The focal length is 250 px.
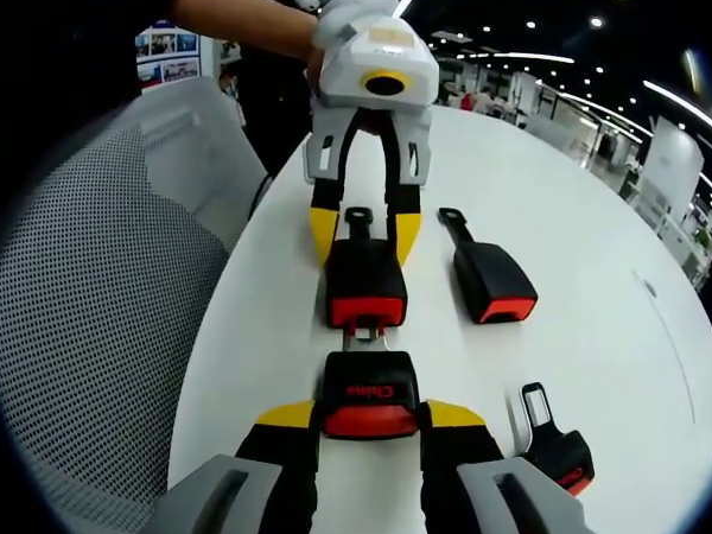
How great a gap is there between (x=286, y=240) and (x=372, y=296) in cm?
12.6

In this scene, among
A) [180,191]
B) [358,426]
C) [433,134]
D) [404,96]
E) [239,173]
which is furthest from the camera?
[433,134]

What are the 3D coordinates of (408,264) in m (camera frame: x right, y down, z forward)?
(0.046, -0.003, 0.216)

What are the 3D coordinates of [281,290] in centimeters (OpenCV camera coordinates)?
(-5.9, 1.8, 19.3)

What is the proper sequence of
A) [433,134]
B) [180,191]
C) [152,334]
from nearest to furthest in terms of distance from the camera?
[152,334] < [180,191] < [433,134]

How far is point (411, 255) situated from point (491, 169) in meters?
0.349

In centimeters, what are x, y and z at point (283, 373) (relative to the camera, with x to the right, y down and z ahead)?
(-4.6, 6.6, 14.4)

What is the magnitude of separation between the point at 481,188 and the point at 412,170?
0.222 metres

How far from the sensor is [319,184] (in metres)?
0.180

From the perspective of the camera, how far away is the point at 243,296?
18.8cm

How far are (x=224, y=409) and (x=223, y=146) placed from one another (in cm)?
30.4

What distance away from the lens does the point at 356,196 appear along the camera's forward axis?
0.303 meters

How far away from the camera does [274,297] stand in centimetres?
18.8

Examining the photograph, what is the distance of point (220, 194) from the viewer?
0.934 feet

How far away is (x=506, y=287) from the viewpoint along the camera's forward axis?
158 mm

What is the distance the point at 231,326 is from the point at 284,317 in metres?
0.041

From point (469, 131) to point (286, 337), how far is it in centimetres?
84.4

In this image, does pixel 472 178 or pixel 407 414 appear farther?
pixel 472 178

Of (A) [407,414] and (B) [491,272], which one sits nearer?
(A) [407,414]

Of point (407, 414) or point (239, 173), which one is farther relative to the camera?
point (239, 173)

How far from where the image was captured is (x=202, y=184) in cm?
25.9

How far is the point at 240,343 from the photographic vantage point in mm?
158

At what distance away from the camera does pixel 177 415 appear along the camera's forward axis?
4.44 inches
